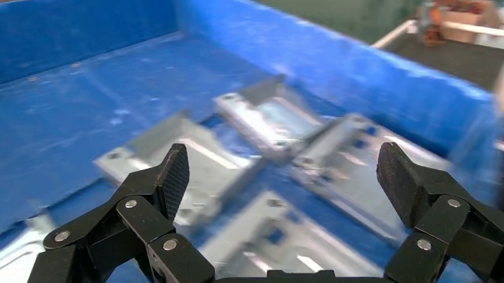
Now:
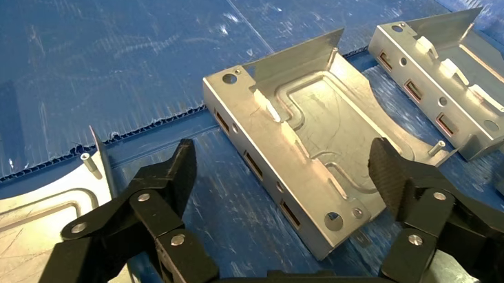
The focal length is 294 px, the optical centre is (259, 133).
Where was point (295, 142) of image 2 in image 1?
hidden
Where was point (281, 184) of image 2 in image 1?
hidden
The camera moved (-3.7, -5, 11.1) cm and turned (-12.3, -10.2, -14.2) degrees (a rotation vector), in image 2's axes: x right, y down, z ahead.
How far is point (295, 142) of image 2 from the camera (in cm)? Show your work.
Match in image 1: hidden, so can't triangulate
Depth by eye ≈ 19.6 cm
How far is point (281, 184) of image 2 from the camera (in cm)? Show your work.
Match in image 1: hidden, so can't triangulate
Depth by eye ≈ 18.1 cm
